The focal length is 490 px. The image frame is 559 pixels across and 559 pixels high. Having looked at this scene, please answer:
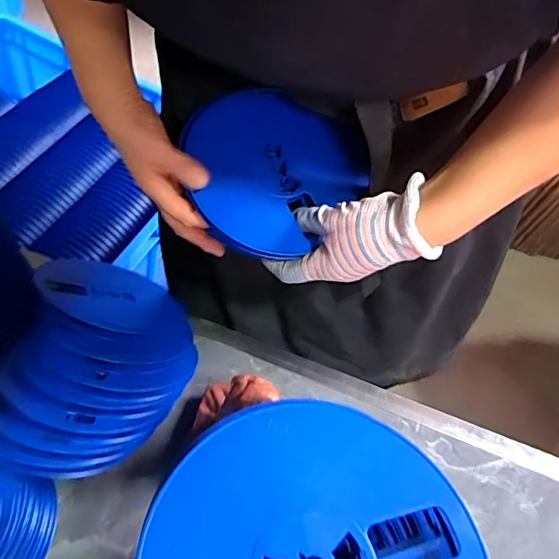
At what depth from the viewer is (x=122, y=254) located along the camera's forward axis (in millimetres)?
765

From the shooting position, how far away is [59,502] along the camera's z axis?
1.559 feet

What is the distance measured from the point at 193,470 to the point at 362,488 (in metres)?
0.095

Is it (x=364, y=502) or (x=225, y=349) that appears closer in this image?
(x=364, y=502)

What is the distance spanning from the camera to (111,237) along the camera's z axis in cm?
84.4

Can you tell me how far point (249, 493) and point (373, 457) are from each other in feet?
0.242

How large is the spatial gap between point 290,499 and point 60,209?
0.728m

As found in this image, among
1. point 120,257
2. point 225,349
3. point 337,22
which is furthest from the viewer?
point 120,257

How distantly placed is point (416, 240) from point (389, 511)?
0.621 feet

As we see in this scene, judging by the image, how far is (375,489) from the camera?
0.278 metres

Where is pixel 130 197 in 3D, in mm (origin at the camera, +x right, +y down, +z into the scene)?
(-272, -150, 891)

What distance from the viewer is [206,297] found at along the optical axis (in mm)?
607

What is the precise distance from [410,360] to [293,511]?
420 millimetres

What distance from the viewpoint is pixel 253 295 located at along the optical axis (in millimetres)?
623

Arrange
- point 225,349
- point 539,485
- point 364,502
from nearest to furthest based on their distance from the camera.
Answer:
point 364,502 < point 539,485 < point 225,349

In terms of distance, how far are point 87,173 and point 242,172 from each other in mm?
546

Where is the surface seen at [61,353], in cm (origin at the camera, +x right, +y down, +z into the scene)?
(-22.0, 7.5, 49.3)

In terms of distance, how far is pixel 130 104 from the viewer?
421 mm

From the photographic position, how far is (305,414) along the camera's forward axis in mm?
300

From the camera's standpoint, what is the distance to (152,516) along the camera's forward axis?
25.9 cm

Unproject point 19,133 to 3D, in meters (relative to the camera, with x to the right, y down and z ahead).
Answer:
(-0.485, -0.273, 0.901)

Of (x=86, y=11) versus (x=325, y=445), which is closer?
(x=325, y=445)

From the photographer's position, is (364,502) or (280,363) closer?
(364,502)
